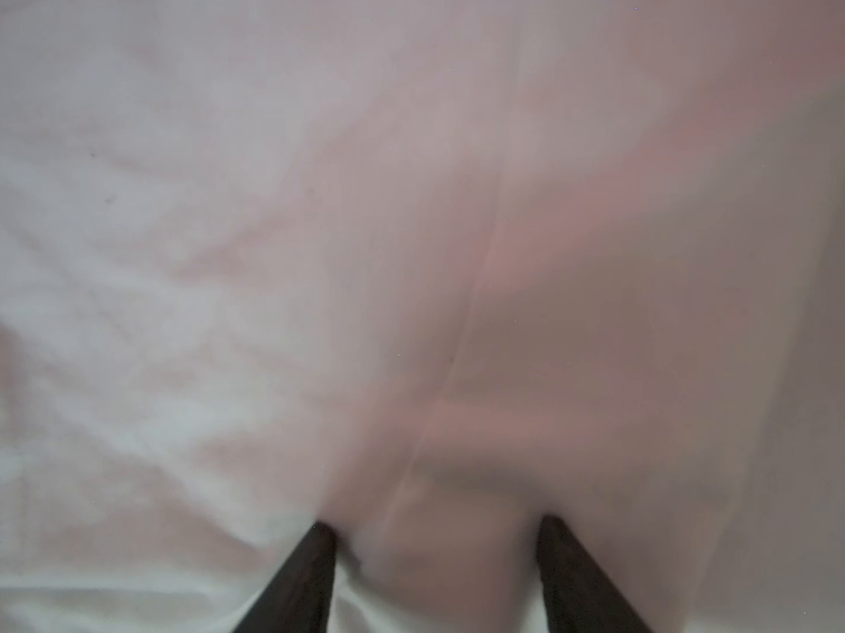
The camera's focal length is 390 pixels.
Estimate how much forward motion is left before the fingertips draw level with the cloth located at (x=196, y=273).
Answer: About 3.1 centimetres
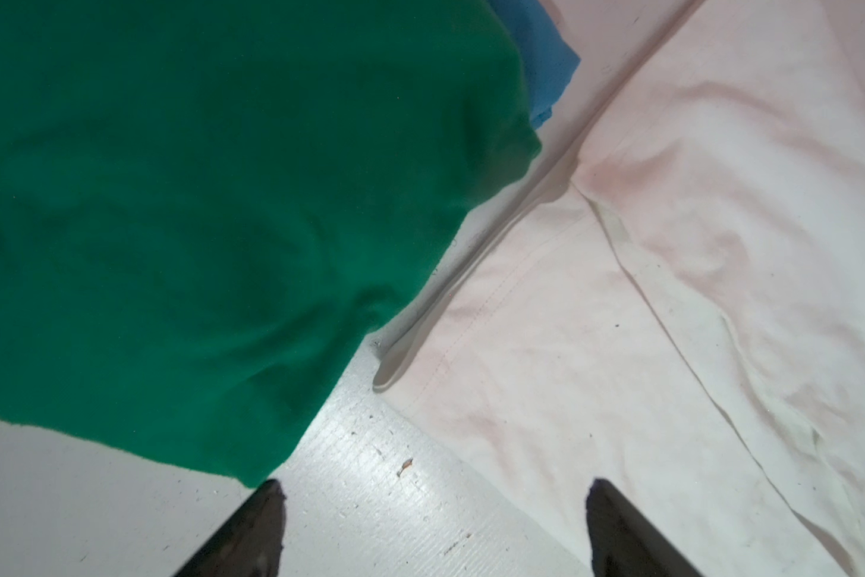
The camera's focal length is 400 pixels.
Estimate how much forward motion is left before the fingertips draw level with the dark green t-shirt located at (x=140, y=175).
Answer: About 4.8 centimetres
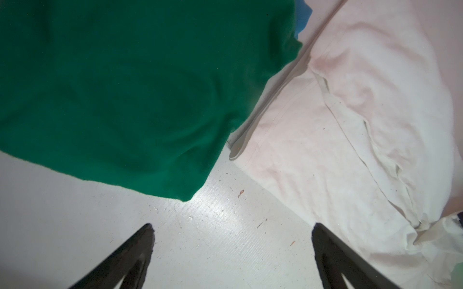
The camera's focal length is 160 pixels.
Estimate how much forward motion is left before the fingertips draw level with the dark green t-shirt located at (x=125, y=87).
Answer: About 4.4 centimetres
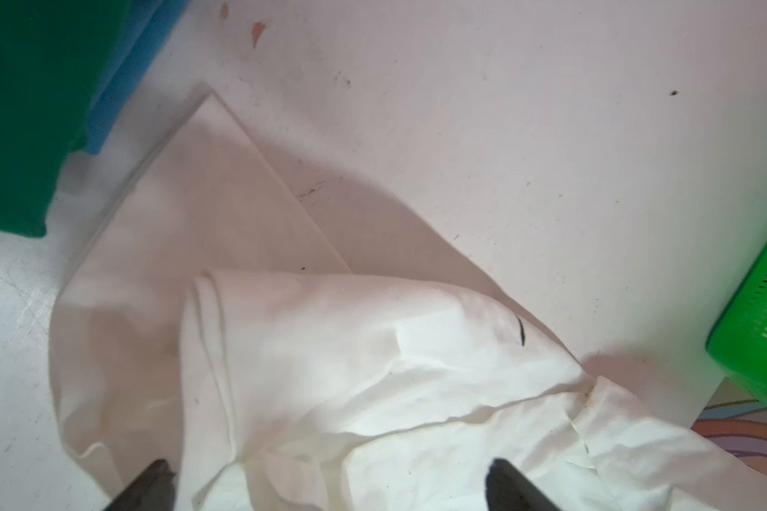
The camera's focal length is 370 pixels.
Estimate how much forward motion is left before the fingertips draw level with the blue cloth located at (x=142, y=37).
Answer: About 7.0 centimetres
